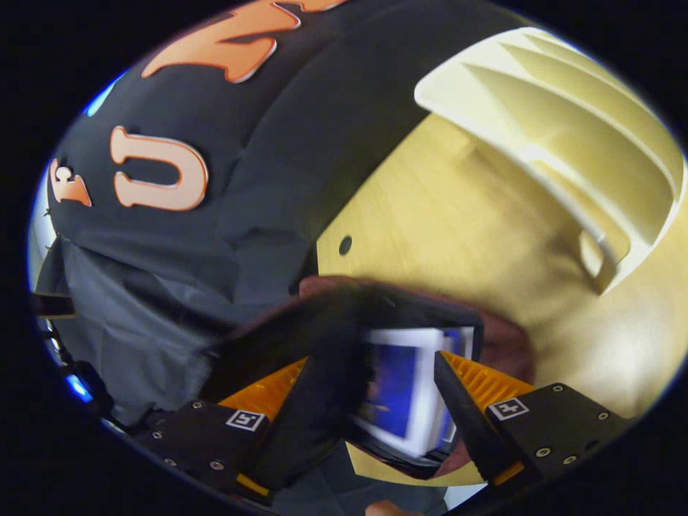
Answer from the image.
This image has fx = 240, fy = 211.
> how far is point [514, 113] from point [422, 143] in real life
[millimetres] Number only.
278
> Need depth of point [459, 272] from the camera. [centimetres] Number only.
29
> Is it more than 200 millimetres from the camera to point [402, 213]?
yes
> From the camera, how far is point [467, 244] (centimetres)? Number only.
29
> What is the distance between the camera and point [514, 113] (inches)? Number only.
6
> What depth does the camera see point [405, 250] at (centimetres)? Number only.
40
